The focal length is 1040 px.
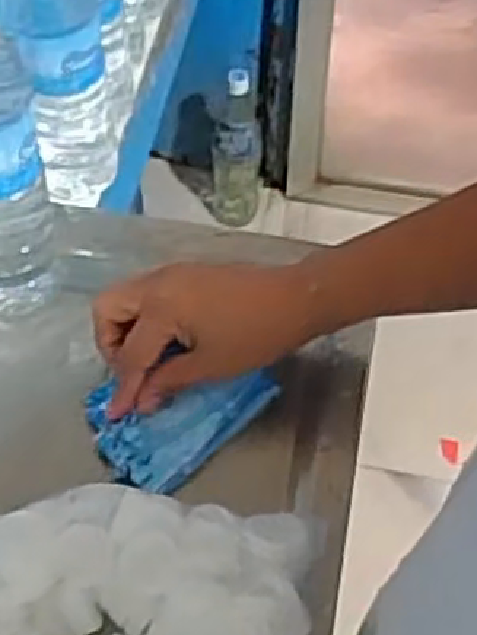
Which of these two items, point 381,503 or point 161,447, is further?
point 381,503

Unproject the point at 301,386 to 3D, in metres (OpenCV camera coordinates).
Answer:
(0.038, 0.043, 0.634)

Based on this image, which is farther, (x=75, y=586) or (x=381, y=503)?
(x=381, y=503)

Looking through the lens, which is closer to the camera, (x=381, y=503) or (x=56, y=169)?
(x=56, y=169)

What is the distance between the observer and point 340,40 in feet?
6.938

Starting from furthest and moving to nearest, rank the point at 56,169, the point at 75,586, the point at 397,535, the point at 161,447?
1. the point at 397,535
2. the point at 56,169
3. the point at 161,447
4. the point at 75,586

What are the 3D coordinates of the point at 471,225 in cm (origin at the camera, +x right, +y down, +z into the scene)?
(12.4, -4.9, 55.8)

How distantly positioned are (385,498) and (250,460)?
999 mm

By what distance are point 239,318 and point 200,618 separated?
16.9 cm

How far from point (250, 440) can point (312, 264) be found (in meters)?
0.114

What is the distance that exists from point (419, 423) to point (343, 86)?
772mm

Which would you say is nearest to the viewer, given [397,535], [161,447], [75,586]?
[75,586]

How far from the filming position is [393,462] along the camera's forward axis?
1582 mm

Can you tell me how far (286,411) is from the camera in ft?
2.063

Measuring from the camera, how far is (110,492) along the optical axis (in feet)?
1.795

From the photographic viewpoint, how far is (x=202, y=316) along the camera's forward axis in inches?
22.72

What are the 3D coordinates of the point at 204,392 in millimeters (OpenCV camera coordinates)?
(-20, 45, 611)

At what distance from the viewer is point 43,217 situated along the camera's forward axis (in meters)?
0.684

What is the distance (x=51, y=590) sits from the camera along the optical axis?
1.693 ft

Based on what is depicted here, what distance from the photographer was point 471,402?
1605mm

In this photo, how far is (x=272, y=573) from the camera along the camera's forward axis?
522 mm

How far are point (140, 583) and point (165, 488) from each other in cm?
7.8

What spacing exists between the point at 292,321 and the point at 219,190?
1.222 metres
